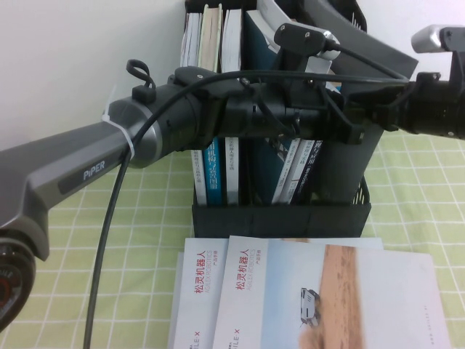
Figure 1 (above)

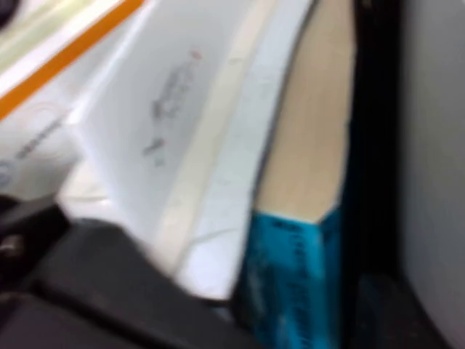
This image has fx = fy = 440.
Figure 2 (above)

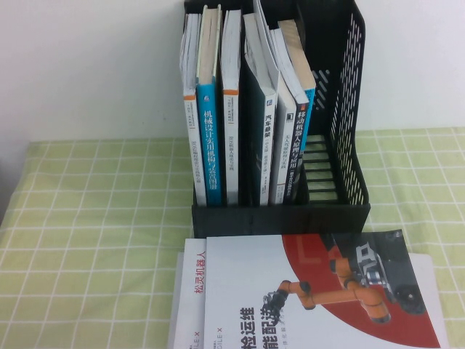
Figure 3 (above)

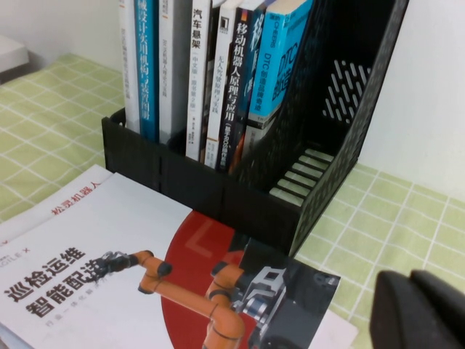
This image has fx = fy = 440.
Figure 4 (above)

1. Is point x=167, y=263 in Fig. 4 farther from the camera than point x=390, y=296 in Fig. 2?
Yes.
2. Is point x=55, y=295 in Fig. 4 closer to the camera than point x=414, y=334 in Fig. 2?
No.
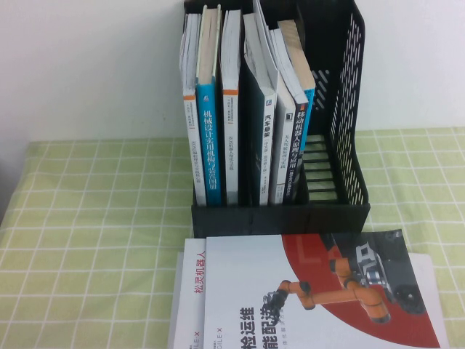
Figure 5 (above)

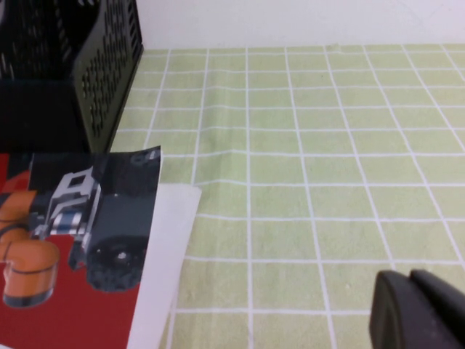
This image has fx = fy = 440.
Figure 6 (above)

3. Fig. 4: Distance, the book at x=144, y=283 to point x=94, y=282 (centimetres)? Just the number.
4.6
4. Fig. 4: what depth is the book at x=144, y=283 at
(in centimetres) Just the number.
40.5
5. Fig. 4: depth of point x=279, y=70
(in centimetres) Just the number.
45.6
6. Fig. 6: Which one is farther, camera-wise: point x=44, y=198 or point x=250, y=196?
point x=250, y=196
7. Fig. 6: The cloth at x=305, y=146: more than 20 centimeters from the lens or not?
Yes.
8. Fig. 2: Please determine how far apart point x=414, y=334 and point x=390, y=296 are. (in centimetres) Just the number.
1.5
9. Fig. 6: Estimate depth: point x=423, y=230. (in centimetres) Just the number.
32.3
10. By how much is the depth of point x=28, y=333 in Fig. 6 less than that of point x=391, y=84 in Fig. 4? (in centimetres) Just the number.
35.1
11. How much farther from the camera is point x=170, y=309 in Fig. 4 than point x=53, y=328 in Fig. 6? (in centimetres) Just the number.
15.3
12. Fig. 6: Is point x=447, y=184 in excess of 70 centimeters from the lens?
No.
